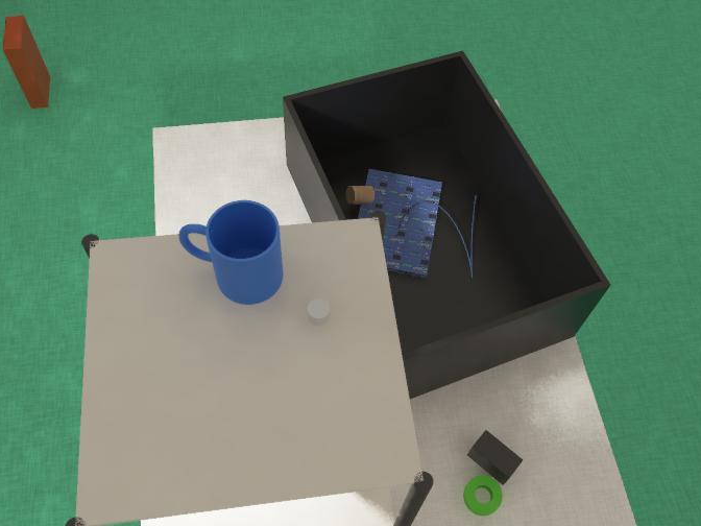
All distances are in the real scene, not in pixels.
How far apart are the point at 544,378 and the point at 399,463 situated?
30.02 inches

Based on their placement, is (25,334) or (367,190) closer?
(367,190)

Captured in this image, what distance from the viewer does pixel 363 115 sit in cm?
159.8

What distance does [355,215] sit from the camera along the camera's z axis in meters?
1.601

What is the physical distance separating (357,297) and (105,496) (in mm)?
324

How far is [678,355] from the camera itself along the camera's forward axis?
7.372 ft

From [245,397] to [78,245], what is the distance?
1.765 meters

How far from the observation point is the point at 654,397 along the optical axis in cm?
217.6

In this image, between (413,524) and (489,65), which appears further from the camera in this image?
(489,65)

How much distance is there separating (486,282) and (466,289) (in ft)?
0.153

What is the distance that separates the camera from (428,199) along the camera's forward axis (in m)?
1.614

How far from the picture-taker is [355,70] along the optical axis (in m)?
2.787

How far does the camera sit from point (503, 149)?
1496 mm

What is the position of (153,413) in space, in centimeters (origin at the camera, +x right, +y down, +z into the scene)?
(-19.9, 15.3, 76.1)

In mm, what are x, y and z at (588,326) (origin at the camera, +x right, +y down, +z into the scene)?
(742, 197, 2286)

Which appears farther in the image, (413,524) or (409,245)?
(409,245)

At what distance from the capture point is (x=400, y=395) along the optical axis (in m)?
0.780
